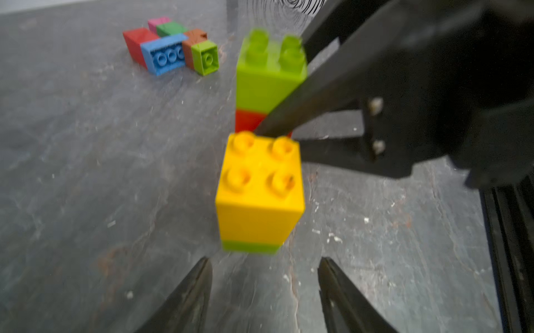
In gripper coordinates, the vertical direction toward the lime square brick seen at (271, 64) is up.
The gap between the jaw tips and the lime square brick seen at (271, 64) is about 9.4 centimetres.
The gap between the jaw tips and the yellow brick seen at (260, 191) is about 5.0 centimetres.
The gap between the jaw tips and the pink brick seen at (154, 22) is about 35.9 centimetres.
